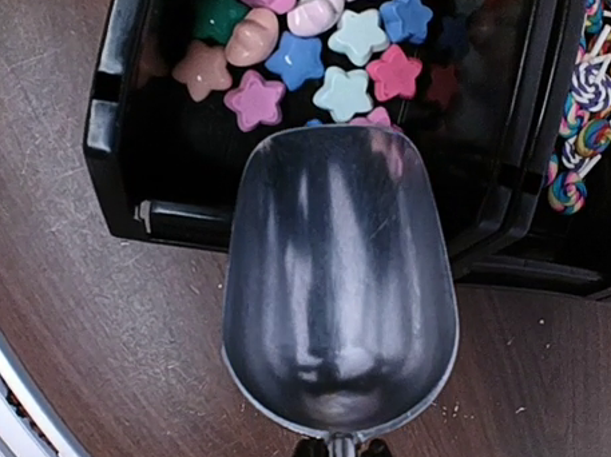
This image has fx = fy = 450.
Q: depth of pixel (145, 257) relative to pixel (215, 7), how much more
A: 41 millimeters
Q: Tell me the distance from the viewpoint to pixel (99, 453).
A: 213 millimeters
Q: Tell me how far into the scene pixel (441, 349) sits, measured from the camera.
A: 105 millimeters
